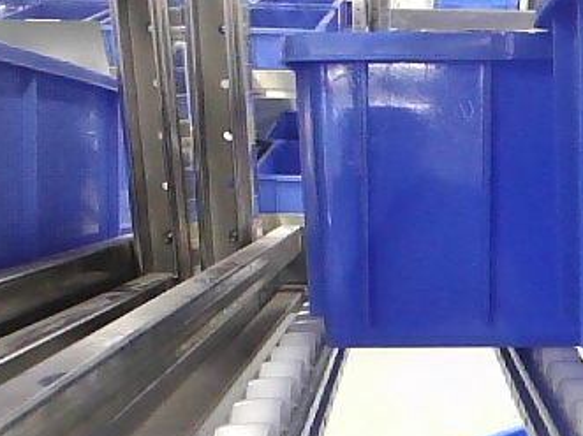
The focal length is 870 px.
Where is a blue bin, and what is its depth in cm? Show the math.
Pixel: (442, 243)
Edges: (431, 32), (434, 343)
Size in the image = √((434 - 431)² + (343 - 32)²) = 311 px
True size ≈ 17.9 cm
Depth = focal length · true size / size in the image = 870 · 17.9 / 311 = 50.1 cm
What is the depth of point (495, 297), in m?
0.524
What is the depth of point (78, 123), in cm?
84.7
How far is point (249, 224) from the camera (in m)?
0.888
